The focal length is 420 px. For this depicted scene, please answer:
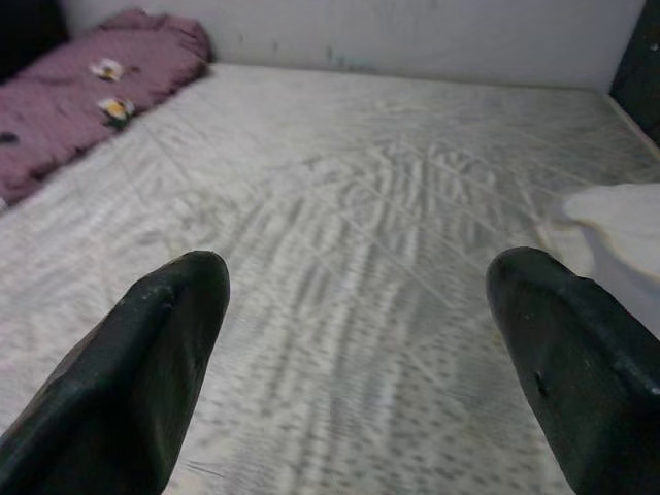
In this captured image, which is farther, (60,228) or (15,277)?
(60,228)

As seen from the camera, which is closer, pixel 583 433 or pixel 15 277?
pixel 583 433

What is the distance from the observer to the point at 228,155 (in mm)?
887

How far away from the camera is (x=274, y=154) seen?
89.2 cm

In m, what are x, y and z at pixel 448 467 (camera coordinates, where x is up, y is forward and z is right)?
(-0.207, 0.396, 0.110)

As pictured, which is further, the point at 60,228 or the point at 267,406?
the point at 60,228

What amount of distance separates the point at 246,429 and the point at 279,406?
1.56 inches

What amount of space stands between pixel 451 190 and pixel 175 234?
0.49 metres

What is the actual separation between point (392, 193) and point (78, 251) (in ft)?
1.73

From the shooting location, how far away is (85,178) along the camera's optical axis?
81.6cm

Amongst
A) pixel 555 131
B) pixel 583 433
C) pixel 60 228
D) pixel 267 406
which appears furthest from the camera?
pixel 555 131

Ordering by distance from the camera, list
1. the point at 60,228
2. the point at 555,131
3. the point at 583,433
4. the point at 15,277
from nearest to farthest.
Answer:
the point at 583,433
the point at 15,277
the point at 60,228
the point at 555,131

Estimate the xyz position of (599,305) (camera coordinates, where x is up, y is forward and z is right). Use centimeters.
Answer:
(-0.9, 6.7, 4.3)

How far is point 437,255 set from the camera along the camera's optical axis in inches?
25.23

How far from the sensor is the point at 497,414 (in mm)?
442

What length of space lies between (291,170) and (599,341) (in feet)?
2.63

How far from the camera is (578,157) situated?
2.919 feet

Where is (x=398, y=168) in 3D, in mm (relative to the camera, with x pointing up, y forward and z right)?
(161, 847, 134)

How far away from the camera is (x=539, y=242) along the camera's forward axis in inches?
26.25

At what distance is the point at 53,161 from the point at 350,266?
2.160 ft

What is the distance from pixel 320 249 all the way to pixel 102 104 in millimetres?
735

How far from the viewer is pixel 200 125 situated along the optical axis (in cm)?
101.0

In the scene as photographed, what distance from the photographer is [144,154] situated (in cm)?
89.2
